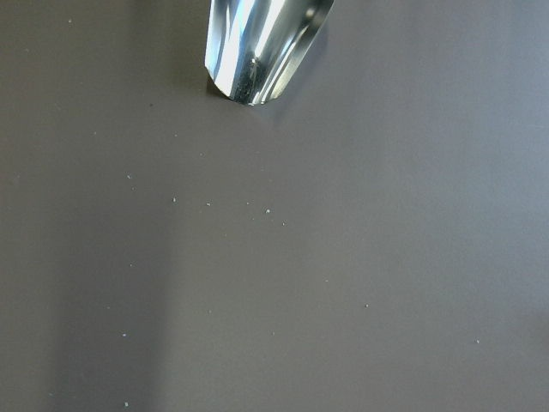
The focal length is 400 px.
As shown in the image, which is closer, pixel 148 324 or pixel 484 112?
pixel 148 324

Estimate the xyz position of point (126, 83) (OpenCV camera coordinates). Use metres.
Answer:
(-0.128, -0.104, 0.341)

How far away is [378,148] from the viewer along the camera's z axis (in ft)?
1.18

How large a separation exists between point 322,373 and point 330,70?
27.1 cm

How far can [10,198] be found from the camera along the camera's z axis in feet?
1.08

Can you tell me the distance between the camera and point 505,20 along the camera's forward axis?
14.72 inches

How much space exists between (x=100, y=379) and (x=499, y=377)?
0.36m

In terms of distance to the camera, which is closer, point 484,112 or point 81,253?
point 81,253

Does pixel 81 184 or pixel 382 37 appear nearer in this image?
pixel 81 184

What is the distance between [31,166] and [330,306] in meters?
0.28

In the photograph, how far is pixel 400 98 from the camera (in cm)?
36.3

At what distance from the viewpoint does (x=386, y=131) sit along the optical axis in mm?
362

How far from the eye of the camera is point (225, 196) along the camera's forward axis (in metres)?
0.35

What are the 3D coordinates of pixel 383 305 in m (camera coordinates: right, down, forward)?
(0.097, 0.091, 0.358)

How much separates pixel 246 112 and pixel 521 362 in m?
0.34

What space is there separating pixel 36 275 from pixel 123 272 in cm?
7.1

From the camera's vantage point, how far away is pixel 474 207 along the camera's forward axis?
36.8 centimetres

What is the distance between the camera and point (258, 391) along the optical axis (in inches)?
13.64

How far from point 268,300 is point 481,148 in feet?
0.79

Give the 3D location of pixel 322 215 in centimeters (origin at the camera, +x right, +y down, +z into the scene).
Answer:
(4.2, 1.0, 35.5)

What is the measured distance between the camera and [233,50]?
330mm
